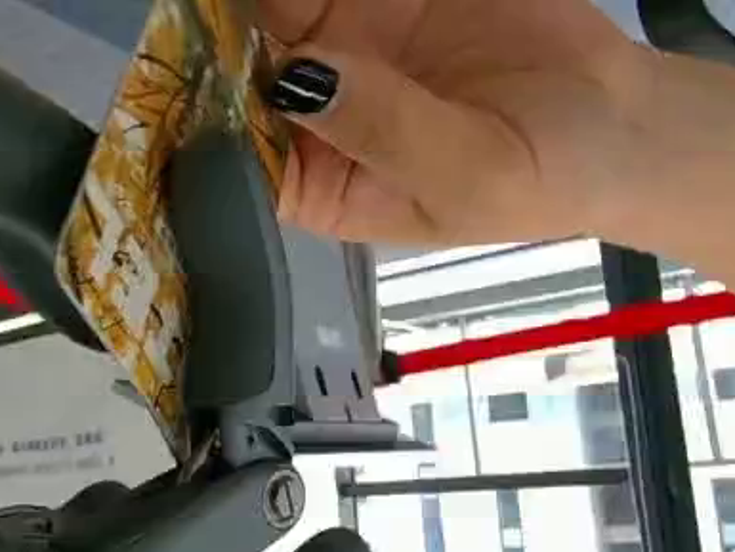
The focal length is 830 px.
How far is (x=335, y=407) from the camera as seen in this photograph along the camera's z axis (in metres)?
1.232

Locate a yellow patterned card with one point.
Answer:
(149, 220)

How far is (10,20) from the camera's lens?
1862 mm

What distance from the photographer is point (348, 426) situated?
123.1 cm

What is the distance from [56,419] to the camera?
3.166m

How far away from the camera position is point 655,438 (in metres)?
3.010
